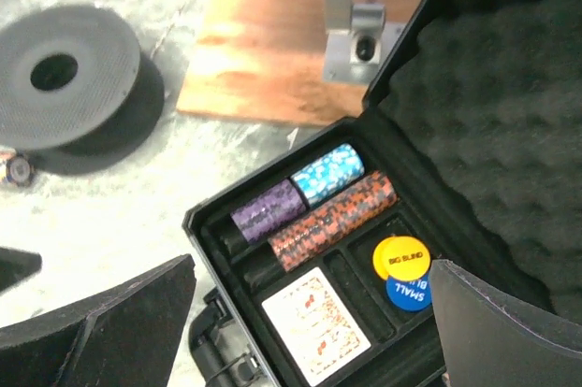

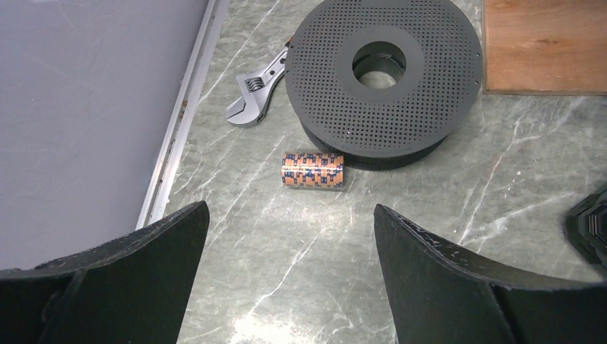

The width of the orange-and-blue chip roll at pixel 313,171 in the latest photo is 3.9 cm.
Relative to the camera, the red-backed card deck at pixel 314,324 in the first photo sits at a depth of 38.1 cm.
